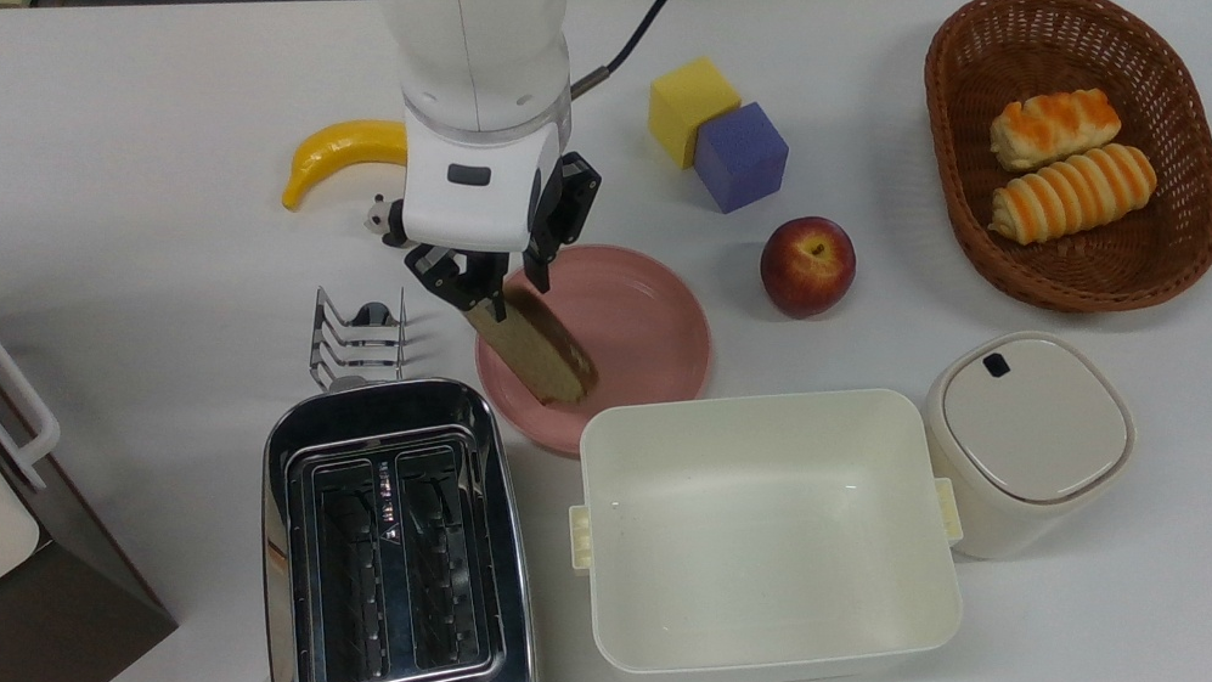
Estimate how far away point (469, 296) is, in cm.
69.9
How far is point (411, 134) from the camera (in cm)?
55.1
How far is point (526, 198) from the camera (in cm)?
54.7
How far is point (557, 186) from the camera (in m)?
0.630
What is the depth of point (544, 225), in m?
0.678
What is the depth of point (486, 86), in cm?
51.5
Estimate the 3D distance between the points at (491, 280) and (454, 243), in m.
0.142
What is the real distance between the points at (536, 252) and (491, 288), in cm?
4.3
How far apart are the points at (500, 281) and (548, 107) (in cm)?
18.3
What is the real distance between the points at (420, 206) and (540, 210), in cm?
9.9
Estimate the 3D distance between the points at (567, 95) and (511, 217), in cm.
7.4
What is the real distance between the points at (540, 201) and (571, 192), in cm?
8.0
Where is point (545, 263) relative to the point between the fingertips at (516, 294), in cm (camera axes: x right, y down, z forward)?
2.3, -1.9, -3.0
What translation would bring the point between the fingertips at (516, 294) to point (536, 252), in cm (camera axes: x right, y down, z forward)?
1.8, -2.5, -3.6
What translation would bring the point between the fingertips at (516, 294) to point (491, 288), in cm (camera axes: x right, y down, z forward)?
-1.0, 0.1, -5.4
